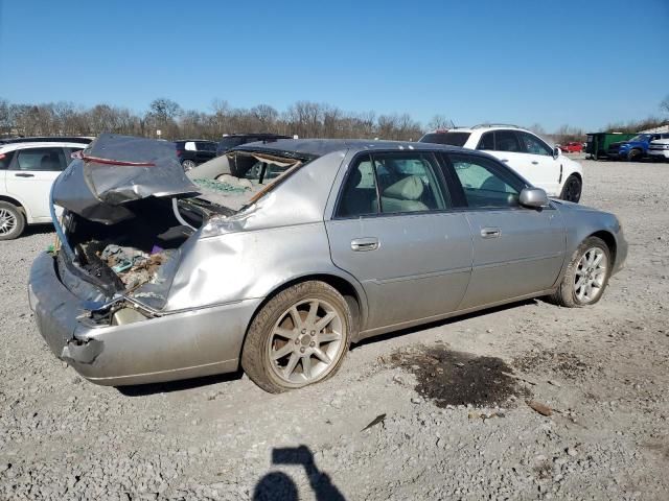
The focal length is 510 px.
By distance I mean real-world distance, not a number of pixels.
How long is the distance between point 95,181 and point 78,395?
1.35 meters

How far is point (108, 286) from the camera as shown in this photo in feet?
9.78

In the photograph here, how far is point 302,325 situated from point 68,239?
1872mm

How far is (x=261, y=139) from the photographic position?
17.8 metres

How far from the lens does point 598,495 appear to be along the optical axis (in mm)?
2398

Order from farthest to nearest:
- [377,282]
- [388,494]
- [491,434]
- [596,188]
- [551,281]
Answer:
1. [596,188]
2. [551,281]
3. [377,282]
4. [491,434]
5. [388,494]

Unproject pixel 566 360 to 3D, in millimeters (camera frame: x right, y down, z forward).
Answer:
(1719, 819, 3795)

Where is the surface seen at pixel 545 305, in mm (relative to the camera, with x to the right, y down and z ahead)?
(2037, 531, 4945)

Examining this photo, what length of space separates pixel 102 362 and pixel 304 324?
3.81ft

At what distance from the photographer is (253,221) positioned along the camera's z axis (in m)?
2.98

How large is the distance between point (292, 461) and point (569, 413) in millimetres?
1694

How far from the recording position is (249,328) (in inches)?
117

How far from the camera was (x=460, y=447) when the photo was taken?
274 cm

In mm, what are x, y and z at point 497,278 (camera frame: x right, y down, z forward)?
(1282, 218, 4031)

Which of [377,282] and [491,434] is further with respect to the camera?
[377,282]

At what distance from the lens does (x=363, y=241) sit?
129 inches

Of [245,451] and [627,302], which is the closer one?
[245,451]

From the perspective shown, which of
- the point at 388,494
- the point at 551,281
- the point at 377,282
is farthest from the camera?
the point at 551,281

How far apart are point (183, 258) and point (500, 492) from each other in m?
1.98

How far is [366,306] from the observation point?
11.2ft

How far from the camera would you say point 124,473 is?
2.51 meters

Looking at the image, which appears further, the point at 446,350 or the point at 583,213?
the point at 583,213

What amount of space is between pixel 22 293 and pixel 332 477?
4.13m
